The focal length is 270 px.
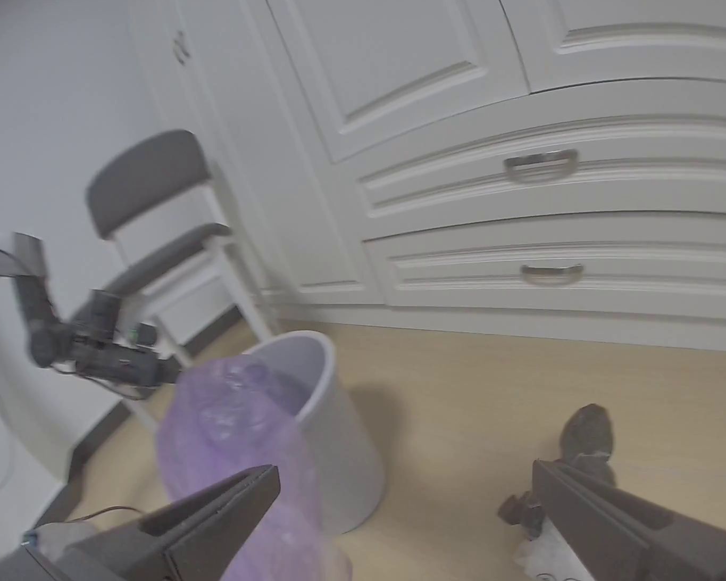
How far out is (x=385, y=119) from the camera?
460mm

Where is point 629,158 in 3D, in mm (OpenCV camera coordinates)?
(344, -195, 252)

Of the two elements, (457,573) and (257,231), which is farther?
(257,231)

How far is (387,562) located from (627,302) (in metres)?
0.55

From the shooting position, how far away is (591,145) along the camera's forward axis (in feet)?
0.92

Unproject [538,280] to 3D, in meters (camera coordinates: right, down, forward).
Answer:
(0.312, -0.026, 0.435)

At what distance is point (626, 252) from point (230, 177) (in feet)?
3.37

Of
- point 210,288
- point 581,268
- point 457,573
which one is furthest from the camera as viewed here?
point 210,288

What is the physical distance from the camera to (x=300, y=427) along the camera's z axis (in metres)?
0.22

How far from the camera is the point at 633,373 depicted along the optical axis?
31.9 centimetres

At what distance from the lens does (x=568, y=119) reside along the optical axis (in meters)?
0.28

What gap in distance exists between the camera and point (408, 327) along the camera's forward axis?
0.72 m

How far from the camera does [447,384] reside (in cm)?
49.8

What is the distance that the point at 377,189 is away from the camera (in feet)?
1.79

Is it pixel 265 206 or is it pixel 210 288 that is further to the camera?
pixel 210 288

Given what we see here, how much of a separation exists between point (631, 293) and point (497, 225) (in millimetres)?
260

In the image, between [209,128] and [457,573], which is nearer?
[457,573]

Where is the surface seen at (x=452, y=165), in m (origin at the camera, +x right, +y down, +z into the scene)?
(0.142, -0.211, 0.428)

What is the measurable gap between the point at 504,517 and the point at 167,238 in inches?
56.17

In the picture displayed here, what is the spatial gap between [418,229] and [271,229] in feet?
1.65

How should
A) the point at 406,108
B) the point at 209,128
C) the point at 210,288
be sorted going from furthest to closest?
the point at 210,288
the point at 209,128
the point at 406,108

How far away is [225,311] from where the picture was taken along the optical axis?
1.35m

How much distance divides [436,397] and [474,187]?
382mm
